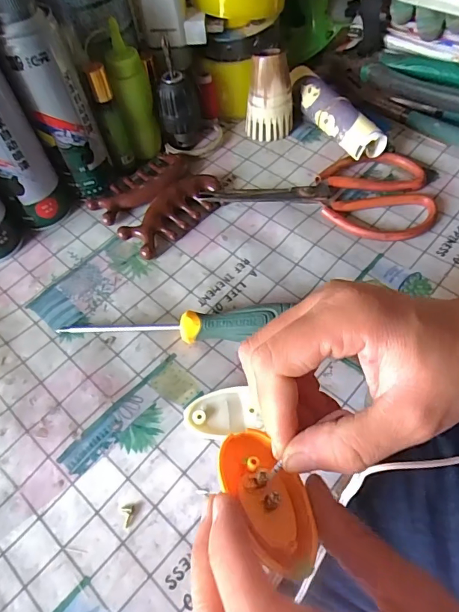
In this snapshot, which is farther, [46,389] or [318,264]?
[318,264]

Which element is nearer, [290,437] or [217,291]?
[290,437]

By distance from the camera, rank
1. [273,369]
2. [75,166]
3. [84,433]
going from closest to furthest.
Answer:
[273,369]
[84,433]
[75,166]

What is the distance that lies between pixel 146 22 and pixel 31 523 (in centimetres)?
40.8

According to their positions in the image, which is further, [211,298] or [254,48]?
[254,48]

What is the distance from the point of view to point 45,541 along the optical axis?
253 mm

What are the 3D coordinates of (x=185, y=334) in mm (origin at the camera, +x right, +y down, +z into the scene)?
(-32, 20, 304)

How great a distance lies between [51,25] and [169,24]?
0.118 meters

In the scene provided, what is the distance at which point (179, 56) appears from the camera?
0.411m

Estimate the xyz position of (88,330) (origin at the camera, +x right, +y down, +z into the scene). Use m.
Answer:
(-0.106, 0.018, 0.322)

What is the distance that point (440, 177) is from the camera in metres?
0.388

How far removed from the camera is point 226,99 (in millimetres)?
457

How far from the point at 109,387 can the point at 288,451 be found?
0.164m

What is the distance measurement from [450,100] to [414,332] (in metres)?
0.338

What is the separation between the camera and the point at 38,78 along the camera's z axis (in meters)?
0.310

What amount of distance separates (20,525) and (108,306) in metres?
0.156

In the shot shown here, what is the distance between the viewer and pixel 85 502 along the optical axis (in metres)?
0.262

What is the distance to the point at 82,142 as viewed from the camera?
0.360m

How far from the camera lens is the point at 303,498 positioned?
17.5 cm

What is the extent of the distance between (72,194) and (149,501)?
0.926 ft

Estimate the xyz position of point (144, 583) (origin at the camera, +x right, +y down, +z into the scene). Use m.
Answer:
(-0.046, 0.152, 0.236)

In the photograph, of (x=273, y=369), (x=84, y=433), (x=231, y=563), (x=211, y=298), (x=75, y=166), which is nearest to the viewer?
(x=231, y=563)

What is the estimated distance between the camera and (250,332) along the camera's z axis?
0.956 feet
